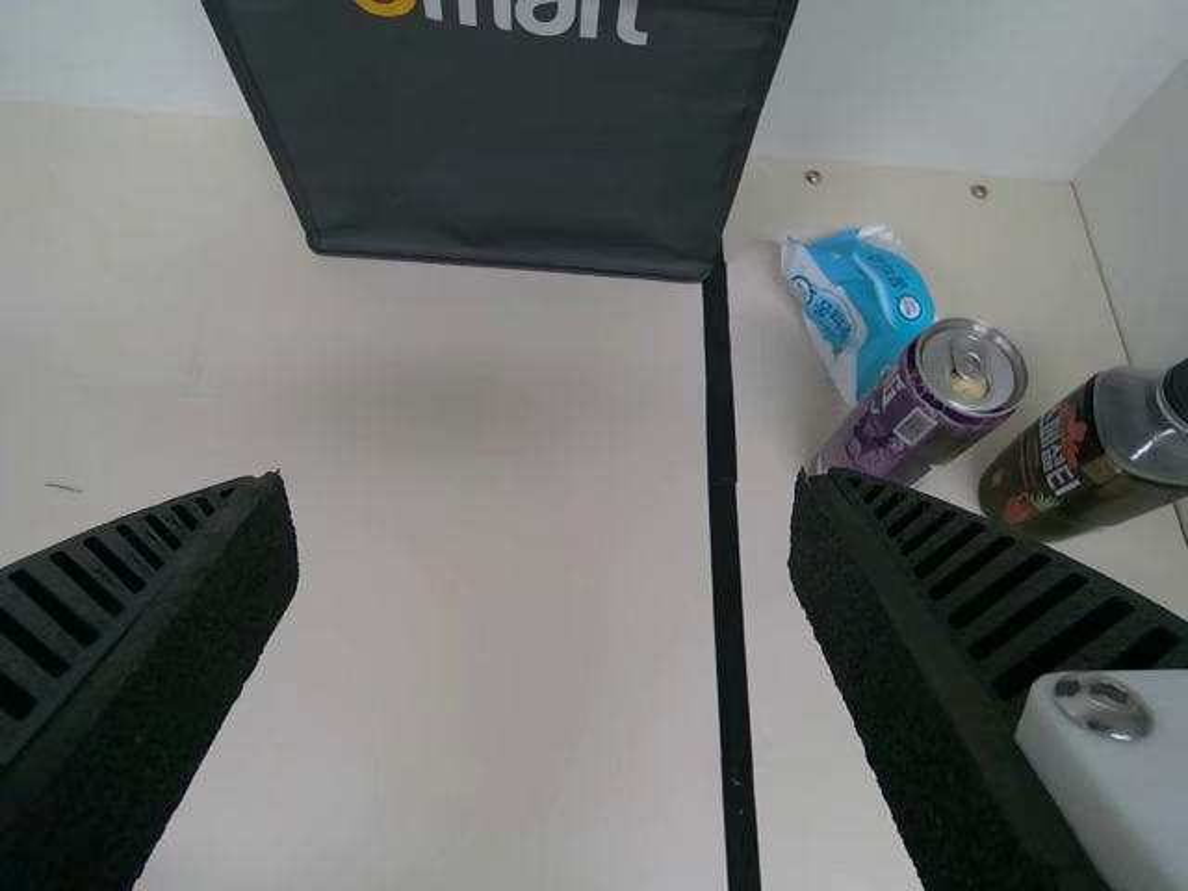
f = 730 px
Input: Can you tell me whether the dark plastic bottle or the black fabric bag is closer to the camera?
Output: The dark plastic bottle.
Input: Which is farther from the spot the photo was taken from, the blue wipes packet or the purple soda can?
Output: The blue wipes packet.
